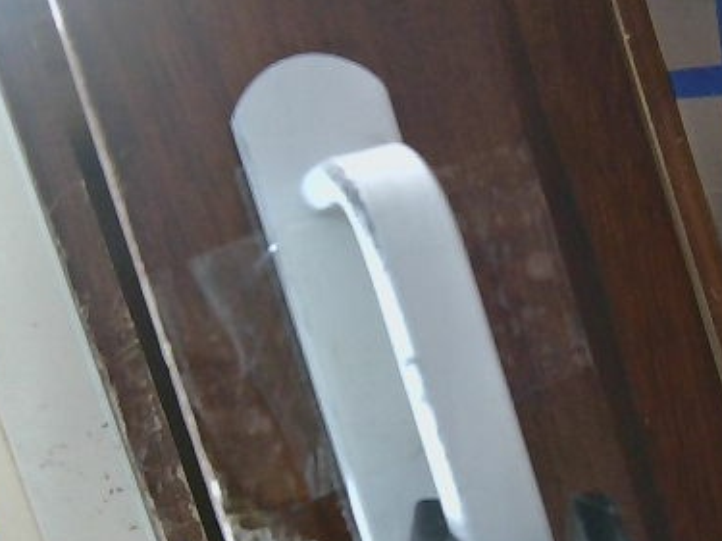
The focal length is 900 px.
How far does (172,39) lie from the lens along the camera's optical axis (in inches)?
6.22

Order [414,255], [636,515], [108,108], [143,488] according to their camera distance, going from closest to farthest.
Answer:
[414,255]
[108,108]
[143,488]
[636,515]

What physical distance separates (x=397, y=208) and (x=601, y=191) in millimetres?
183

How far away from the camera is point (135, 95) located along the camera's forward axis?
0.156 m

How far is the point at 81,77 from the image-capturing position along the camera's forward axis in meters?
0.156

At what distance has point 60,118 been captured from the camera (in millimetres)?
256

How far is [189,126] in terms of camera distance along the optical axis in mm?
157

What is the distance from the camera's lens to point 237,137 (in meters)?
0.156

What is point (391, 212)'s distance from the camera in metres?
0.129

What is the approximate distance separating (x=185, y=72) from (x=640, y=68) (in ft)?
0.631

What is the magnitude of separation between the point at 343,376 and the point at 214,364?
0.073 ft

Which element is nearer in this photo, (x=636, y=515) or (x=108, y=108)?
(x=108, y=108)

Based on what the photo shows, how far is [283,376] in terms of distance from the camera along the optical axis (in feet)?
0.520

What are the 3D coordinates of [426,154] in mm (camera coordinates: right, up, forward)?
(12, 21, 167)

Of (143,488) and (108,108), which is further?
(143,488)

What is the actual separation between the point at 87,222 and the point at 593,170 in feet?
0.517

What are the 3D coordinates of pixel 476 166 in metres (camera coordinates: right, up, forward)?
(0.022, 0.020, 0.171)

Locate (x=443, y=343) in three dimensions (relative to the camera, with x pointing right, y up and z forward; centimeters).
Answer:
(1.2, -1.1, 12.9)

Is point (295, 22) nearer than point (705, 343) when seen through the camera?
Yes

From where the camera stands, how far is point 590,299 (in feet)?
0.953

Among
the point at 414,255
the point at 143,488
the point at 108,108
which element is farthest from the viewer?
the point at 143,488

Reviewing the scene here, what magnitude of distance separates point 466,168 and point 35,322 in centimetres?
14.0

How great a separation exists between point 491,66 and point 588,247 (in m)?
0.130
